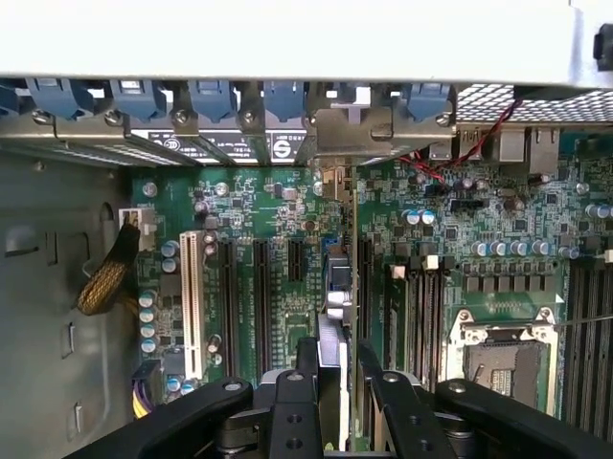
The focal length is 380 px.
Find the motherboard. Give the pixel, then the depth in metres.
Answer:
[278,287], 0.231 metres

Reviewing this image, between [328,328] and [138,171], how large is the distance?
0.494 ft

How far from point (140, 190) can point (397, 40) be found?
0.187 meters

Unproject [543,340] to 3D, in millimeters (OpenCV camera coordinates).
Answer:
(154, 69, 241)

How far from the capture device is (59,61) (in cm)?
7.0

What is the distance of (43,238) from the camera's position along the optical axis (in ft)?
0.494

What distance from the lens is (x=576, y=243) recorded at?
0.243 metres

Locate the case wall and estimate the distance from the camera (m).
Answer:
(288, 38), 0.073 m

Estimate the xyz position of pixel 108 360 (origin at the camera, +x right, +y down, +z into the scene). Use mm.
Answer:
(-106, 68, 201)

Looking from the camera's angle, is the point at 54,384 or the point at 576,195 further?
the point at 576,195

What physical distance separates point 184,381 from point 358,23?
0.221 m

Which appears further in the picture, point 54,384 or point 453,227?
point 453,227

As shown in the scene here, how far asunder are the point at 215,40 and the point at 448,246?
0.202m

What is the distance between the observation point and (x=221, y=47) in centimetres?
7.2

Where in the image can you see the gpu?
[331,287]

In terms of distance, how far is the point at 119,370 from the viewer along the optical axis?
0.700 ft

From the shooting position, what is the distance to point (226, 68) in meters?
0.073

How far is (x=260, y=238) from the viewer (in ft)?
0.734

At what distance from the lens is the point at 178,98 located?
111 millimetres

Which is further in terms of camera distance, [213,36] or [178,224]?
[178,224]
